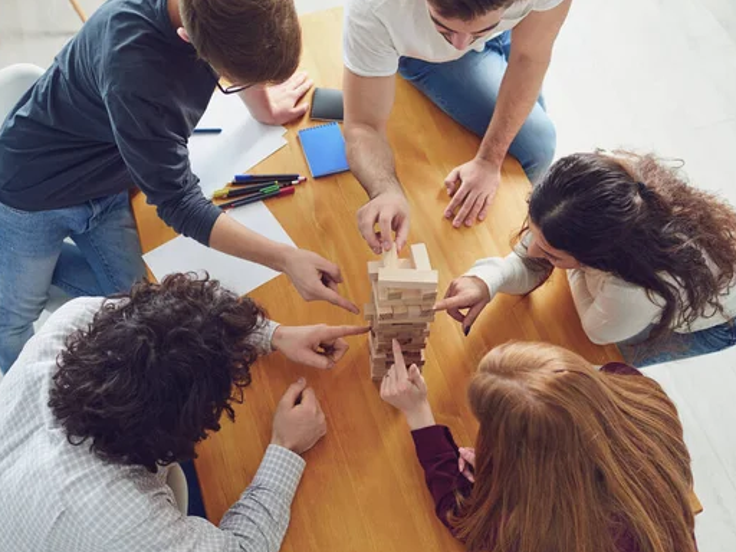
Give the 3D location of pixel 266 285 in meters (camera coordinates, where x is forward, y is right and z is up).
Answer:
(1.53, -0.25, -0.02)

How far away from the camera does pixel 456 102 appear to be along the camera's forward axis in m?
1.76

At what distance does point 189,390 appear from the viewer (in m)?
1.14

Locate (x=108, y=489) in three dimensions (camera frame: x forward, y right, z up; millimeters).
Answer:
(1098, -456, -375)

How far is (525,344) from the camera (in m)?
1.16

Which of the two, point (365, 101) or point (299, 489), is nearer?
point (299, 489)

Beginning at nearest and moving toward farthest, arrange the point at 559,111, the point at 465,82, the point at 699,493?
the point at 465,82
the point at 699,493
the point at 559,111

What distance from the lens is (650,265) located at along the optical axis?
4.25ft

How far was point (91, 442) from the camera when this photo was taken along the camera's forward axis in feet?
3.73

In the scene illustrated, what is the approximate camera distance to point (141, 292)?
1217 millimetres

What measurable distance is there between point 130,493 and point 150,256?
65cm

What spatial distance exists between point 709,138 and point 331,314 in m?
2.22

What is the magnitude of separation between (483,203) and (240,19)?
2.39 feet

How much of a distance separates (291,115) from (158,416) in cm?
93

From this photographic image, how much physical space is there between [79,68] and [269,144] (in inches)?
19.3

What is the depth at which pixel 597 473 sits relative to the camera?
1094mm

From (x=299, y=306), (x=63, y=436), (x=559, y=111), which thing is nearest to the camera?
(x=63, y=436)

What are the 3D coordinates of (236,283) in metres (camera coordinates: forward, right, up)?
(1.53, -0.32, -0.02)

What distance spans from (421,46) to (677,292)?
2.84 ft

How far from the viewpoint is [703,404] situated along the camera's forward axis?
2.30 metres

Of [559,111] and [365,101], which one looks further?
[559,111]

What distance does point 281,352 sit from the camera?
1432 mm

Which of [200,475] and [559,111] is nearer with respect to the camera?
[200,475]
